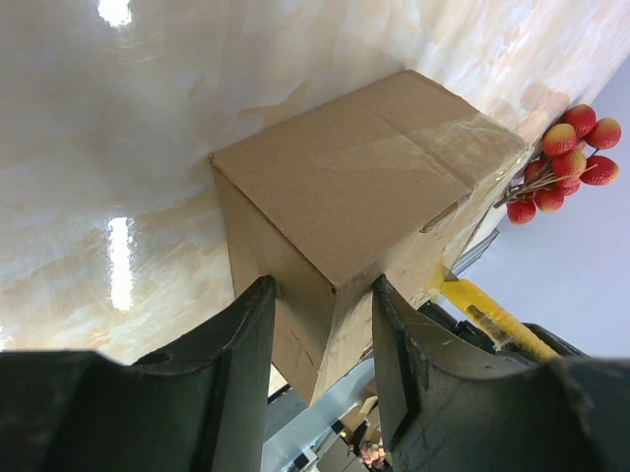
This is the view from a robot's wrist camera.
What distance separates point (435, 346) from the camera? A rough figure will do. Don't use digits. Eighty-one millimetres.
Which lies at the greater depth: point (449, 213) or point (543, 149)? Point (543, 149).
What's the range from the camera to point (158, 224)? A rough figure will do. Don't use digits. One hundred twenty-five millimetres.
Which one is farther, camera-wise: point (22, 190) or point (551, 226)? Point (551, 226).
Estimate how far from the lens point (332, 72) is. A rough figure will do. Don't use digits. One hundred thirty-five millimetres.
